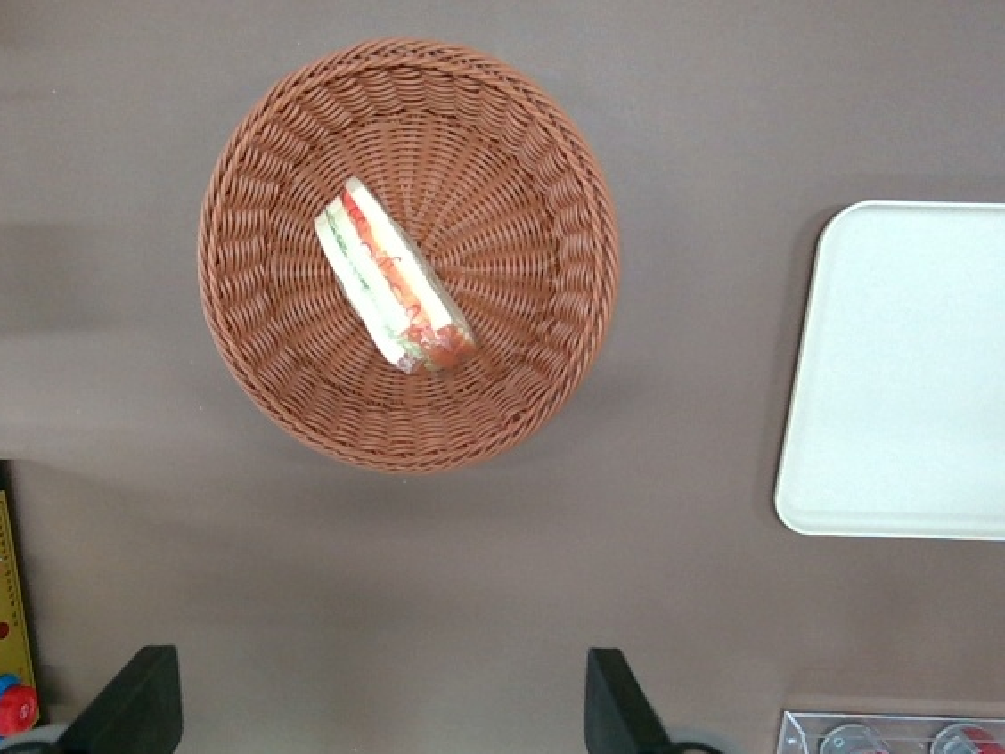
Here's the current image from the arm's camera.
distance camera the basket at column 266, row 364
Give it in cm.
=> About 52.2 cm.
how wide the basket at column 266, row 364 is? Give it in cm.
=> About 29.0 cm.
